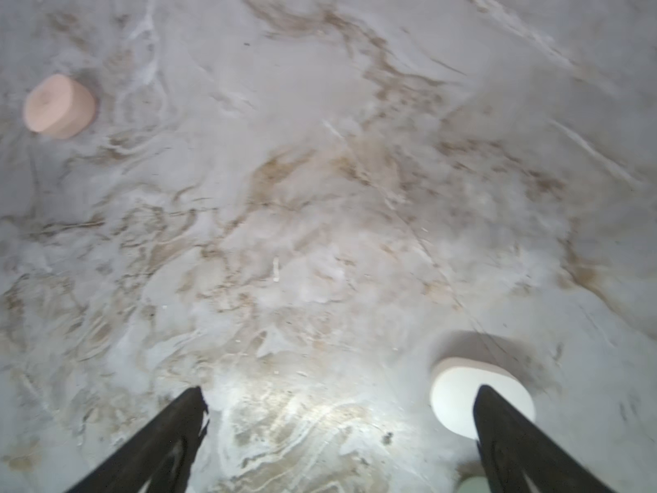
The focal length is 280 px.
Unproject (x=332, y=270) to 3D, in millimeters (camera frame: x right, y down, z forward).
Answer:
(4, 17, 216)

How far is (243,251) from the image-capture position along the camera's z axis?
0.770ft

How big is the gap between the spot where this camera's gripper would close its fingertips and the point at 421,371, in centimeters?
12.7

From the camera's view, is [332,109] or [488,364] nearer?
[488,364]

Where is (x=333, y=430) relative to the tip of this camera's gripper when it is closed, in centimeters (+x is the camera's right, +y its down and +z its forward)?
(0.1, 8.3, 11.8)

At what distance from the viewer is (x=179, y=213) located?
25.1 cm

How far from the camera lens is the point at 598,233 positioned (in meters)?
0.17

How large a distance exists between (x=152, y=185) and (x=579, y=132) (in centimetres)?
33.9

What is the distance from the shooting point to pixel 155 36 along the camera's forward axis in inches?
10.33

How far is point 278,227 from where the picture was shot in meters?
0.23

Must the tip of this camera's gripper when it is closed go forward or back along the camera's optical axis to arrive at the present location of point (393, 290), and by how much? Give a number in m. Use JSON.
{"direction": "forward", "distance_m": 0.109}

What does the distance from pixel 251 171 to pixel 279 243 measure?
0.06m

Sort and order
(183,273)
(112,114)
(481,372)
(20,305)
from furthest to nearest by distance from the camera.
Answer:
(20,305) → (112,114) → (183,273) → (481,372)

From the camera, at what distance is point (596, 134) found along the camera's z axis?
173mm

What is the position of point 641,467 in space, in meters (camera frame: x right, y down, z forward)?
(0.195, 0.128, 0.164)

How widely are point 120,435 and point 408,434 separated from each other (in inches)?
10.12

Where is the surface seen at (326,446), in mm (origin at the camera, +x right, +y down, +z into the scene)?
(-1, 144, 214)

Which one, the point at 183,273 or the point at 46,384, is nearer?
the point at 183,273

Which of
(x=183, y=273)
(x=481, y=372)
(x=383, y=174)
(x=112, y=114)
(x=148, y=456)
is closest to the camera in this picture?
(x=148, y=456)

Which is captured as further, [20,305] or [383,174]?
[20,305]

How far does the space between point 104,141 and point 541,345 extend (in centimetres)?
40.2

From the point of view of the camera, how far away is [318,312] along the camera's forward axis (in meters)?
0.22

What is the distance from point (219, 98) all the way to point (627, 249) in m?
0.32

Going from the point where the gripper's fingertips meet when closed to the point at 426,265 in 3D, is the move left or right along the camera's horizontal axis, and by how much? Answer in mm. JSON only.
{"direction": "right", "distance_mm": 69}

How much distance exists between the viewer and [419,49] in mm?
203

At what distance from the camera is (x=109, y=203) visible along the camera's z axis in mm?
270

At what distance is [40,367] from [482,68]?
469mm
